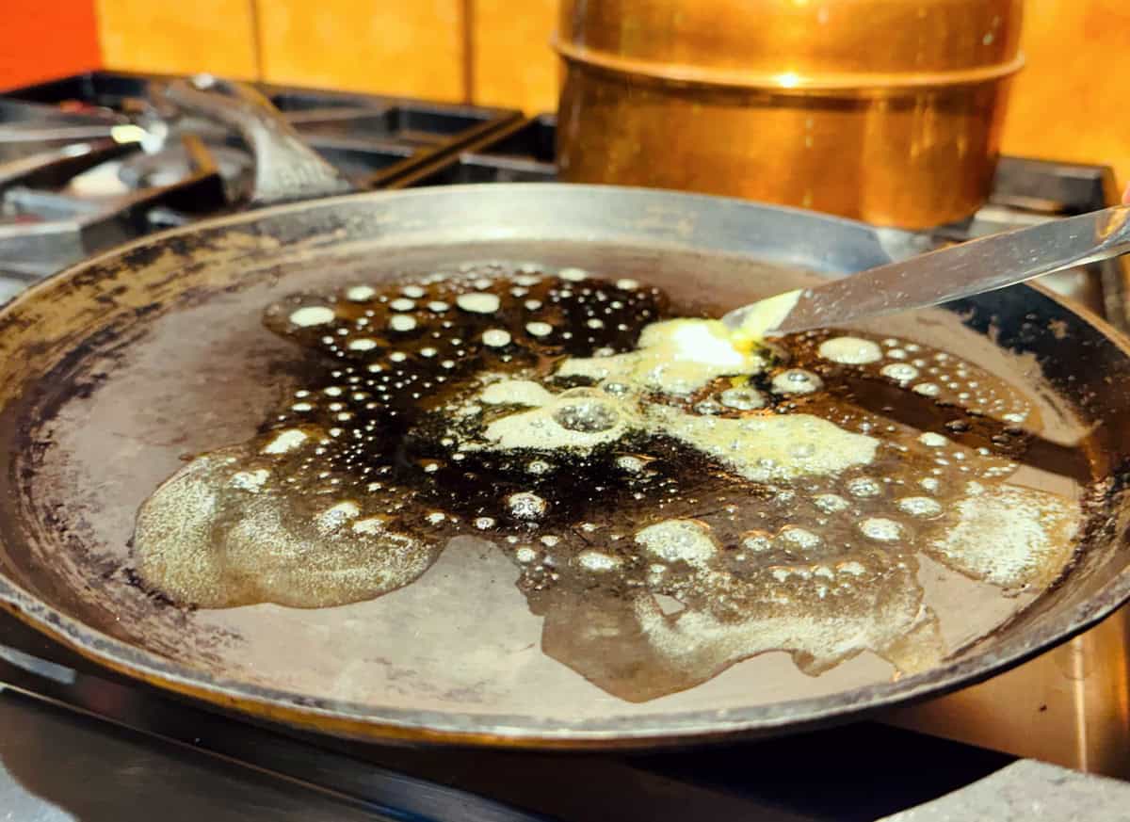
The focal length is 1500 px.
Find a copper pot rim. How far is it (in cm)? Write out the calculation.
Location: (781, 78)
Endpoints: (550, 44), (1022, 68)
Apparent size = sqrt((1022 - 550)^2 + (68 - 44)^2) = 473 px
Real size: about 17.8 cm
Depth = focal length * real size / apparent size = 1500 * 17.8 / 473 = 56.4 cm
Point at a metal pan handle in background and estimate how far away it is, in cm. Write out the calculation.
Location: (264, 140)
Endpoints: (170, 81), (331, 194)
Apparent size = sqrt((331 - 170)^2 + (194 - 81)^2) = 197 px
Real size: about 8.1 cm
Depth = focal length * real size / apparent size = 1500 * 8.1 / 197 = 61.7 cm
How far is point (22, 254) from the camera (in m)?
0.58
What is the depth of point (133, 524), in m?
0.42
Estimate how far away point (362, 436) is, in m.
0.46
